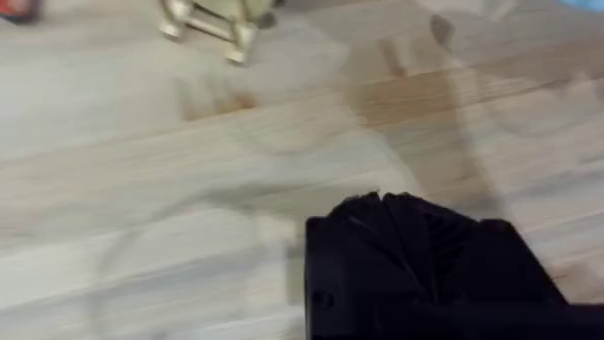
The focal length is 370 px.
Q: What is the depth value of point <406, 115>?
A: 395 millimetres.
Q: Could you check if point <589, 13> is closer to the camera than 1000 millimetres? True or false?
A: True.
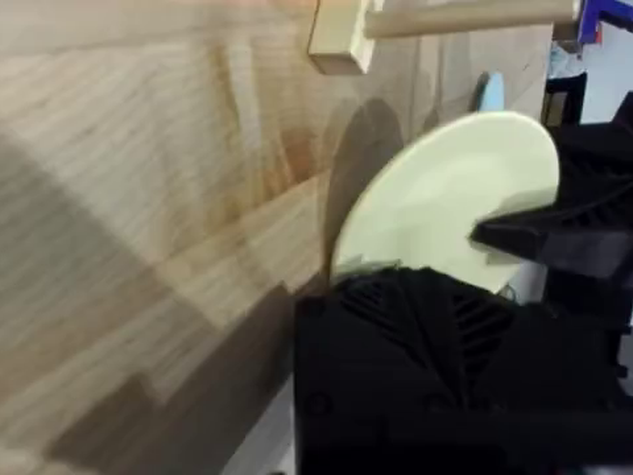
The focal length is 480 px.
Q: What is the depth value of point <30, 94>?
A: 75 millimetres.
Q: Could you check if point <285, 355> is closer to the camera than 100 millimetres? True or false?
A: False.
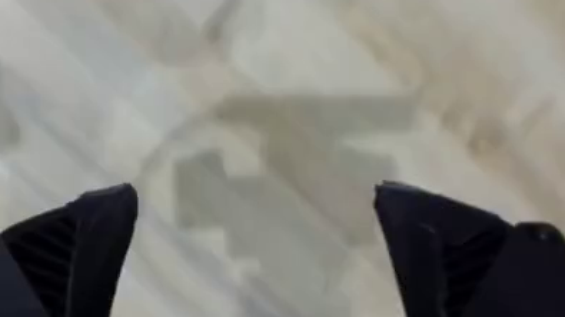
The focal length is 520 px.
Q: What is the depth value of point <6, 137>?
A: 439 millimetres.
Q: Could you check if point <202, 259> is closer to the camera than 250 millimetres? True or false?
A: False.
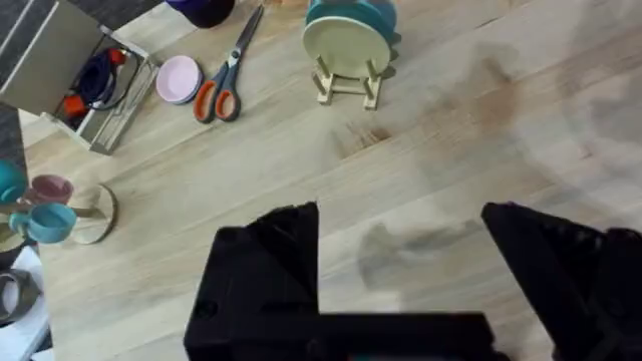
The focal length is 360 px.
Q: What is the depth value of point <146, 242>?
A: 579 millimetres.
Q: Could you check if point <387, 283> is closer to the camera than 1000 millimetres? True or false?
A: True.
